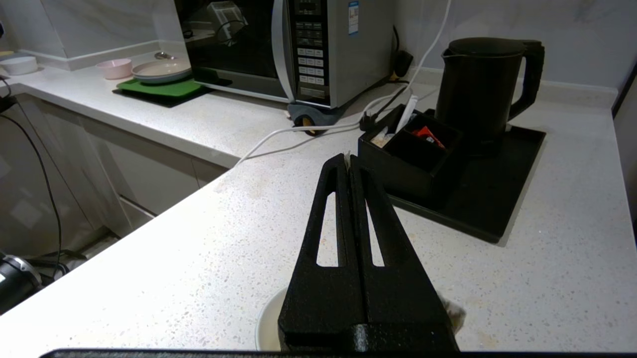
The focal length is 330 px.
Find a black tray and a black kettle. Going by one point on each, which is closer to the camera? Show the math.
Black tray: pixel (474, 212), depth ≈ 46.7 cm
Black kettle: pixel (476, 110), depth ≈ 55.2 cm
Comparison: 46.7 < 55.2
Closer: black tray
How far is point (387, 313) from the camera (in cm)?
6.9
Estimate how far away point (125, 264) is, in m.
0.421
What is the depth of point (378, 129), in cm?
52.3
